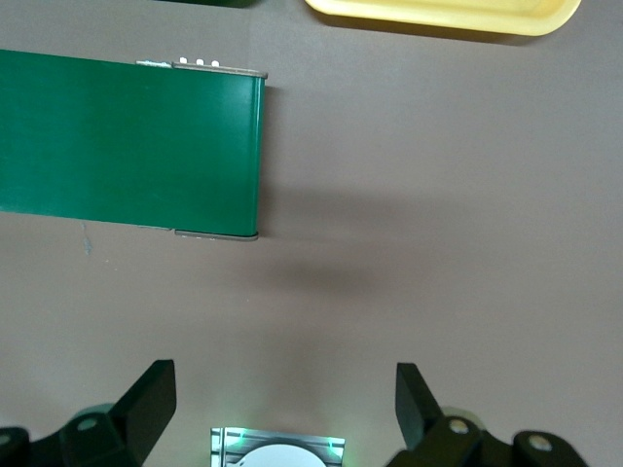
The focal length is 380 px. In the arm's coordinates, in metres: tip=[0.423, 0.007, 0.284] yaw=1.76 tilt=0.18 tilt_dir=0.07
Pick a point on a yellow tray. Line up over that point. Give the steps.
Yellow tray: at (509, 17)
Where the gripper would land: (307, 213)
Error right in the picture ≈ 0.196 m
Error up in the picture ≈ 0.198 m
Picture right, in the arm's axes = (cos(yaw), sin(yaw)) = (cos(1.76), sin(1.76)) = (-0.188, 0.982)
Picture up, in the arm's axes = (-sin(yaw), cos(yaw)) = (-0.982, -0.188)
Move = error right × picture right + error up × picture up = 0.196 × (-0.188, 0.982) + 0.198 × (-0.982, -0.188) = (-0.231, 0.155) m
Goal = tip + move = (0.423, 0.007) + (-0.231, 0.155) = (0.192, 0.162) m
Distance to move = √((-0.231)² + 0.155²) = 0.278 m
Lined up already (within 0.02 m)? 0.278 ≥ 0.02, so no
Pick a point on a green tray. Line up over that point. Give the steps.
Green tray: at (152, 146)
Where the gripper would land: (307, 213)
Error right in the picture ≈ -0.142 m
Error up in the picture ≈ 0.083 m
Picture right, in the arm's axes = (cos(yaw), sin(yaw)) = (cos(1.76), sin(1.76)) = (-0.188, 0.982)
Picture up, in the arm's axes = (-sin(yaw), cos(yaw)) = (-0.982, -0.188)
Move = error right × picture right + error up × picture up = -0.142 × (-0.188, 0.982) + 0.083 × (-0.982, -0.188) = (-0.055, -0.155) m
Goal = tip + move = (0.423, 0.007) + (-0.055, -0.155) = (0.368, -0.148) m
Distance to move = √((-0.055)² + (-0.155)²) = 0.164 m
Lined up already (within 0.02 m)? 0.164 ≥ 0.02, so no
